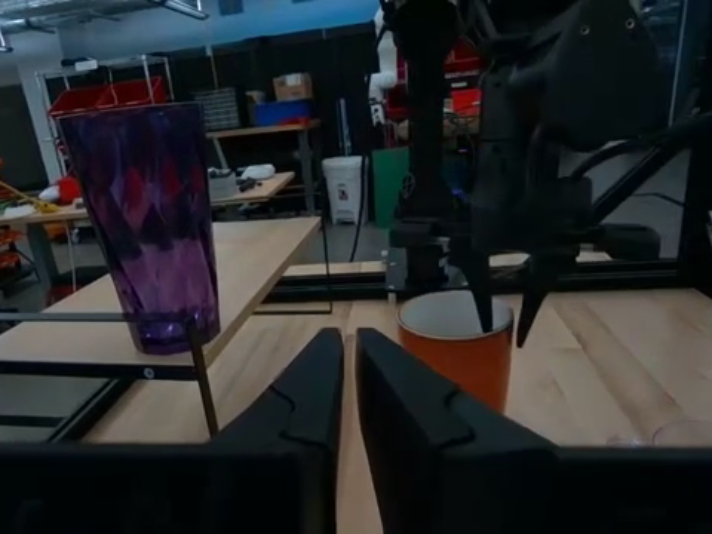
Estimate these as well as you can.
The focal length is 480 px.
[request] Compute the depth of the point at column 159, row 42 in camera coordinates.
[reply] 423.5cm
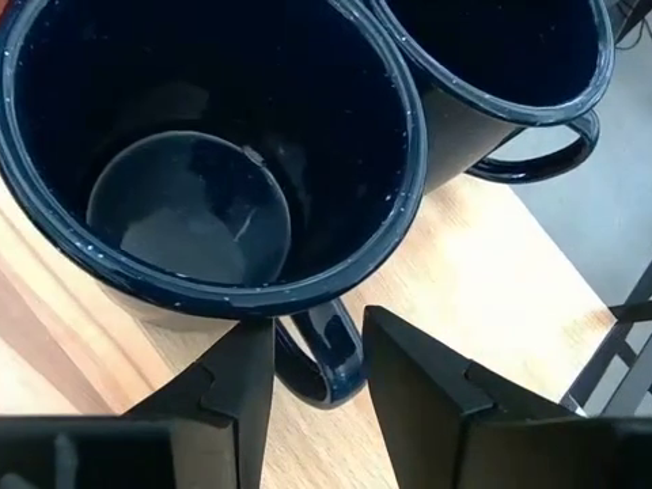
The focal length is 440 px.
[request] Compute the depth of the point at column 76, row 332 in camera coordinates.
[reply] 27.5cm
